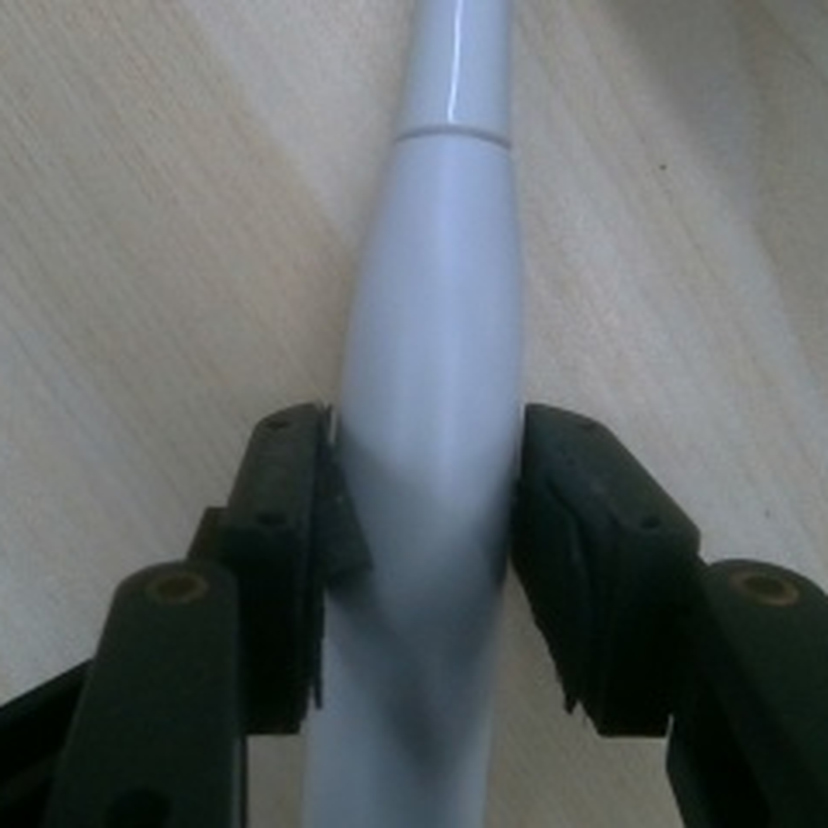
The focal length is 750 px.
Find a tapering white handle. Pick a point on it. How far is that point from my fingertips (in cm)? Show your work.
Where the fingertips would meet: pixel (413, 457), depth ≈ 11.2 cm
Tapering white handle: pixel (436, 294), depth ≈ 8.3 cm
Forward = object depth − fingertip depth = 8.3 − 11.2 = -2.9 cm
Right of the fingertips ≈ 0.0 cm
Down from the fingertips ≈ -2.0 cm
Straight-line distance = √(forward² + right² + down²) = √((-2.9)² + 0.0² + (-2.0)²) = 3.5 cm
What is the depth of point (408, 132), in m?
0.087
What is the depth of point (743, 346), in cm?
11.6
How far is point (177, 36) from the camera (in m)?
0.113
